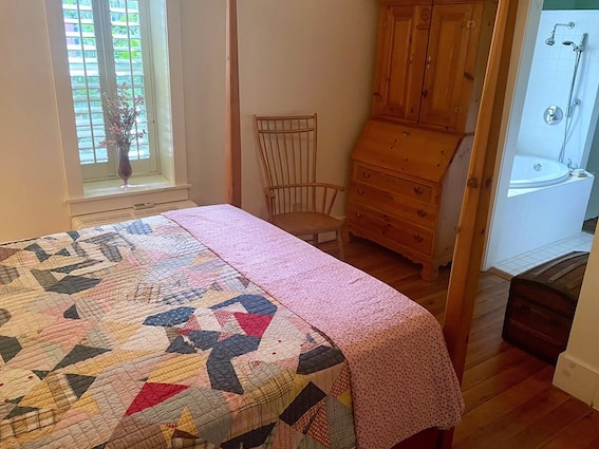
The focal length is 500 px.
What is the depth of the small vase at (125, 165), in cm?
287.7
